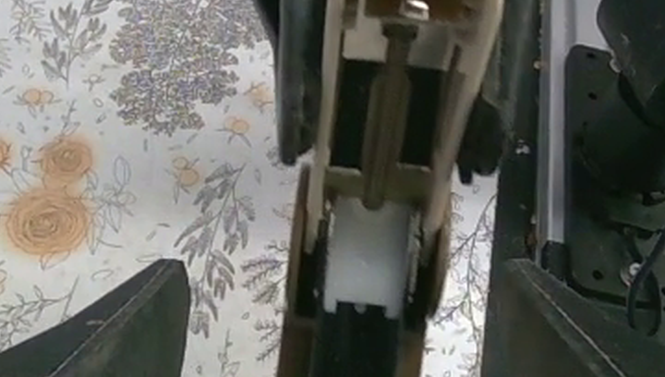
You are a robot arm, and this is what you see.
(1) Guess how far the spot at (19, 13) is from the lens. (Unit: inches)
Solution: roughly 19.8 in
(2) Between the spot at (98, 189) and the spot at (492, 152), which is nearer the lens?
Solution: the spot at (492, 152)
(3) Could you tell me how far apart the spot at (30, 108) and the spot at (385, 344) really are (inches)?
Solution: roughly 14.8 in
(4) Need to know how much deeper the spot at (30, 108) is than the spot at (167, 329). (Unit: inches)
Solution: roughly 12.9 in
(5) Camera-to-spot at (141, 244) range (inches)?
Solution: roughly 16.5 in
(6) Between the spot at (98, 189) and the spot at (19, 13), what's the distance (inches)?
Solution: roughly 5.8 in
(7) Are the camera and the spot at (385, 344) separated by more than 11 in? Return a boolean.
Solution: false
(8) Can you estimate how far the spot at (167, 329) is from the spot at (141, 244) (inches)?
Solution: roughly 11.6 in
